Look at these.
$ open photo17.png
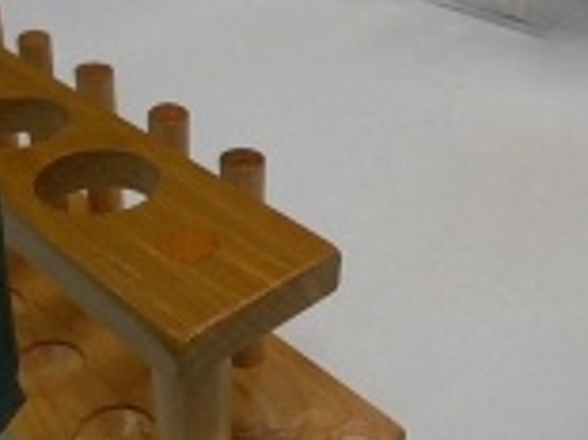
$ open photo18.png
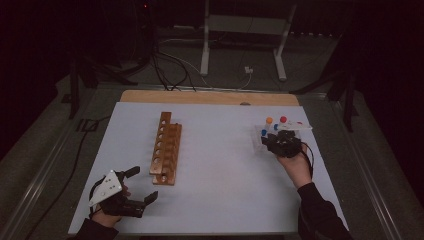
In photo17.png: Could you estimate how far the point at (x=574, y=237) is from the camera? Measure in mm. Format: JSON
{"answer_mm": 290}
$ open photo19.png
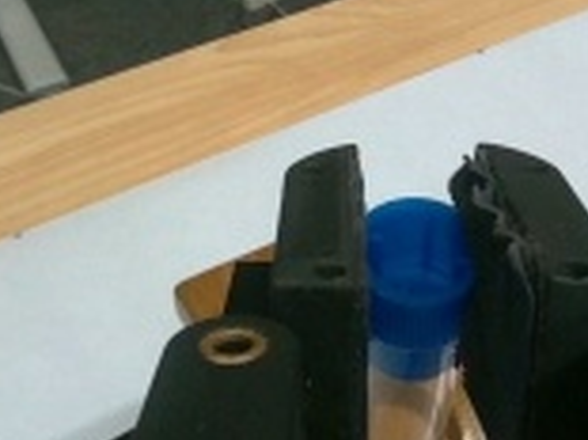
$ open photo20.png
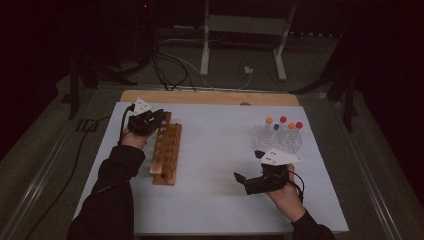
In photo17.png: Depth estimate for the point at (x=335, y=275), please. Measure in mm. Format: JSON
{"answer_mm": 142}
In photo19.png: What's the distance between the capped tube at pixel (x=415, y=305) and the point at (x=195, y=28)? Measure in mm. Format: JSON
{"answer_mm": 1453}
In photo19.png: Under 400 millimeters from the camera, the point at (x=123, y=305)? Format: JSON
{"answer": true}
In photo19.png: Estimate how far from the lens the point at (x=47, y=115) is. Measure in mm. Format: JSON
{"answer_mm": 362}
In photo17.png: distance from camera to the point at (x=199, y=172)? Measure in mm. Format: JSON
{"answer_mm": 157}
